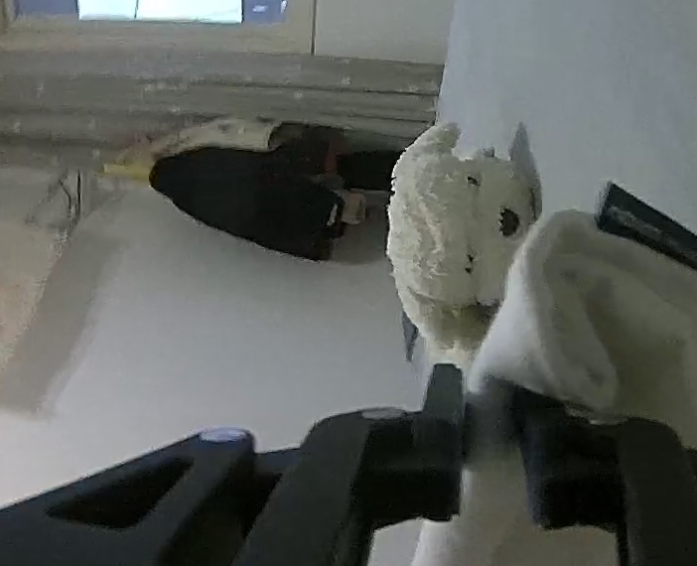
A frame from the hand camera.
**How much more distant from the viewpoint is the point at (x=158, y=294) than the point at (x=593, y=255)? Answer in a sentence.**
The difference in camera distance, the point at (x=158, y=294) minus the point at (x=593, y=255), is 246 cm.

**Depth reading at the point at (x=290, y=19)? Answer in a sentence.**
The camera sees the point at (x=290, y=19) at a depth of 255 cm.

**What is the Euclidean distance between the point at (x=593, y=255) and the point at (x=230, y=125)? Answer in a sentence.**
The real-world distance between the point at (x=593, y=255) and the point at (x=230, y=125) is approximately 259 cm.

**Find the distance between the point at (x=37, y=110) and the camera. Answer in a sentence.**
From the lens, the point at (x=37, y=110) is about 271 cm away.

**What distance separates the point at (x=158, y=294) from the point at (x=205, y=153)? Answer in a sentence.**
In the real scene, the point at (x=158, y=294) and the point at (x=205, y=153) are separated by 53 cm, point to point.

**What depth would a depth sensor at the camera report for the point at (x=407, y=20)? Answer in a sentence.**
The point at (x=407, y=20) has a depth from the camera of 249 cm.

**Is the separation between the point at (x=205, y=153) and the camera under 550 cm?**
yes

